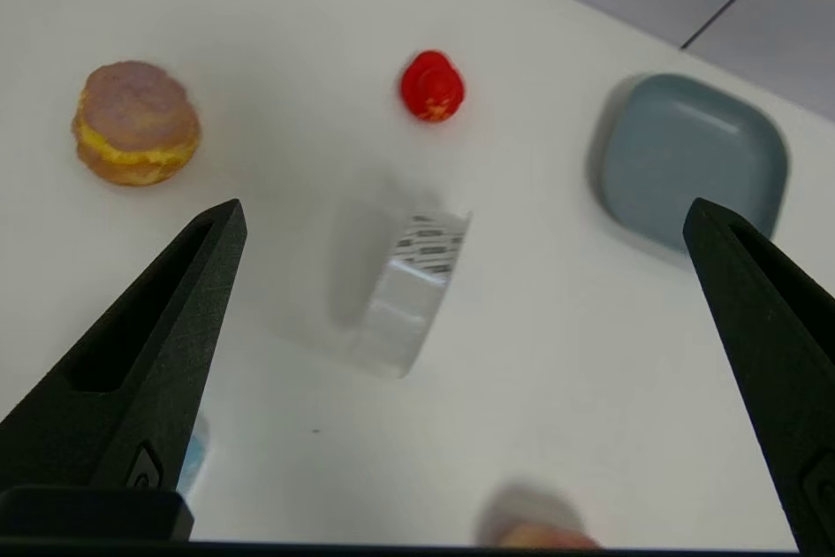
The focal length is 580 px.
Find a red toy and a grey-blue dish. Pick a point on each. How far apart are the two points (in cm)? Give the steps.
Red toy: pixel (430, 82), depth: about 40.4 cm
Grey-blue dish: pixel (697, 147), depth: about 44.3 cm
Difference across the image: about 21.2 cm
Depth difference = 44.3 - 40.4 = 3.9 cm
Distance = sqrt(difference across the image^2 + depth difference^2) = sqrt(21.2^2 + 3.9^2) = 21.6 cm
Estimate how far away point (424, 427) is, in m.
0.373
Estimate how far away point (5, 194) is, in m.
0.378
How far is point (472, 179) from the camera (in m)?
0.420
